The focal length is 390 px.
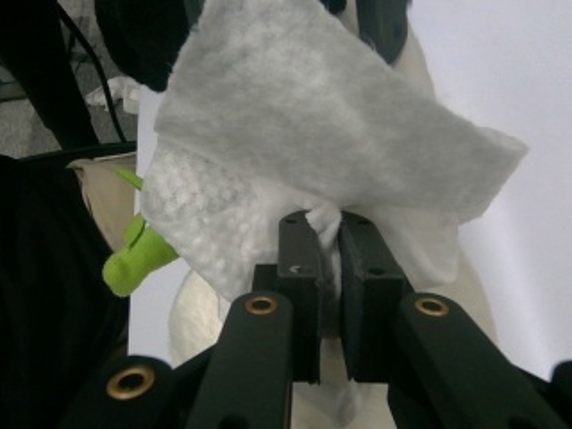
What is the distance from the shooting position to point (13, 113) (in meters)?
1.184

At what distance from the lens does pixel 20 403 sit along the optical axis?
290mm

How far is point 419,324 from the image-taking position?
0.064 m

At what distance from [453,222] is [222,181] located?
0.234ft

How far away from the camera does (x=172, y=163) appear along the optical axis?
94 millimetres

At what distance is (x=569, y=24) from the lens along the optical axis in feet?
1.023

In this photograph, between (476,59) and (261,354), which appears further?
(476,59)

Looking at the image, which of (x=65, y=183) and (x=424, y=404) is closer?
(x=424, y=404)

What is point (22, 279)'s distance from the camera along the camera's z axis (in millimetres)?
310

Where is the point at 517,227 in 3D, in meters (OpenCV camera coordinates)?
(0.145, 0.008, 0.244)

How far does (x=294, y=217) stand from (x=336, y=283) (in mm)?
21

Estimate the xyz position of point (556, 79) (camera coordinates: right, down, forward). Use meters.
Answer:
(0.203, -0.101, 0.289)

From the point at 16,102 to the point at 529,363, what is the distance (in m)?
1.456

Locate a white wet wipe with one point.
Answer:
(308, 134)

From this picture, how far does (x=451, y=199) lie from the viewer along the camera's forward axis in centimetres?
10.8

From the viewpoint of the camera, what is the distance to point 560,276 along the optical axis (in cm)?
22.9

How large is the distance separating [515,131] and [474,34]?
0.315 ft

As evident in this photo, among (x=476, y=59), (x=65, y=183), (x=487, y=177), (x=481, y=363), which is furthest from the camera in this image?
(x=65, y=183)
